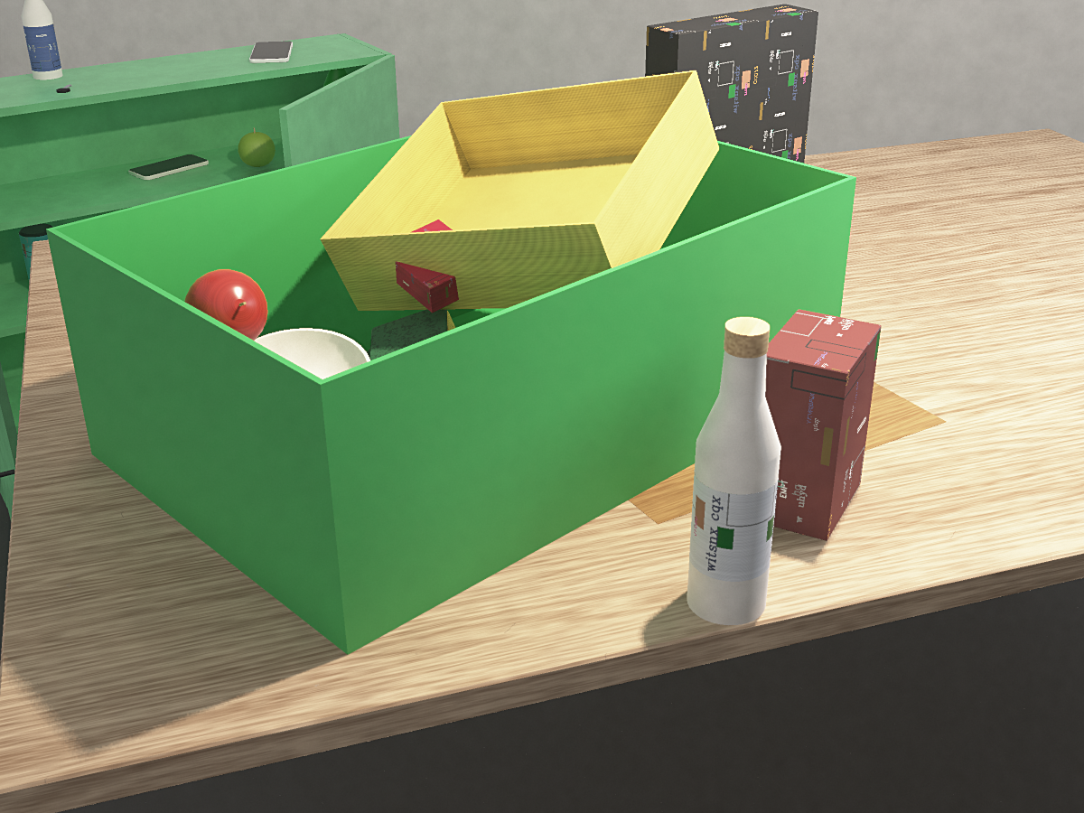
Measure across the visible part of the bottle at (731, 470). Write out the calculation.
Physical size ~ 5.8 cm
Edges: (695, 468), (778, 473)
Size in pixels = sqrt((778 - 695)**2 + (473 - 468)**2) = 83 px
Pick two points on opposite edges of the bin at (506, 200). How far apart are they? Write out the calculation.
Physical size ~ 34.0 cm
Edges: (335, 222), (702, 176)
Size in pixels = sqrt((702 - 335)**2 + (222 - 176)**2) = 370 px
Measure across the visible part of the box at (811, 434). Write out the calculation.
Physical size ~ 18.1 cm
Edges: (798, 533), (827, 315)
Size in pixels = sqrt((827 - 798)**2 + (533 - 315)**2) = 220 px
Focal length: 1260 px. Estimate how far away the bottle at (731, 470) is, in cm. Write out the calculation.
Depth = focal length * physical size / size in pixels = 1260 * 5.8 / 83 = 88.0 cm
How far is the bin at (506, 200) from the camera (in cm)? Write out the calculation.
Depth = focal length * physical size / size in pixels = 1260 * 34.0 / 370 = 115.8 cm
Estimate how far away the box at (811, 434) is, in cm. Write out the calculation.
Depth = focal length * physical size / size in pixels = 1260 * 18.1 / 220 = 103.7 cm
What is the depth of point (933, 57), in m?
3.388
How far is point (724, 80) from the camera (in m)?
1.348
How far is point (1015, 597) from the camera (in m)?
2.269
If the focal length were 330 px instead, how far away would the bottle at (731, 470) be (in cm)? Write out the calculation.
Depth = focal length * physical size / size in pixels = 330 * 5.8 / 83 = 23.1 cm
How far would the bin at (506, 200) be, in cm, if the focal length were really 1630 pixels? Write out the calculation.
Depth = focal length * physical size / size in pixels = 1630 * 34.0 / 370 = 149.8 cm
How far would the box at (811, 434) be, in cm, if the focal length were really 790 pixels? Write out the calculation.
Depth = focal length * physical size / size in pixels = 790 * 18.1 / 220 = 65.0 cm
